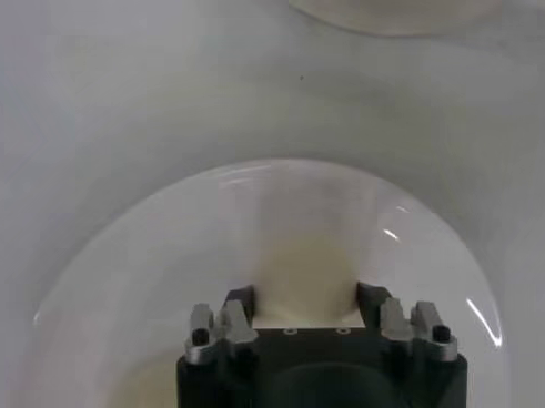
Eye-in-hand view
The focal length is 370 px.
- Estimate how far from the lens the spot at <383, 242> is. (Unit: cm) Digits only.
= 24.8
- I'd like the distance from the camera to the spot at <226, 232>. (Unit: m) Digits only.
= 0.237
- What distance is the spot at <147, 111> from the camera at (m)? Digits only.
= 0.238
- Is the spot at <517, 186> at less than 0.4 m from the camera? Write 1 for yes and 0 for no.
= 1
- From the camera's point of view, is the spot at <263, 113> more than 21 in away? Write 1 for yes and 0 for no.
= 0
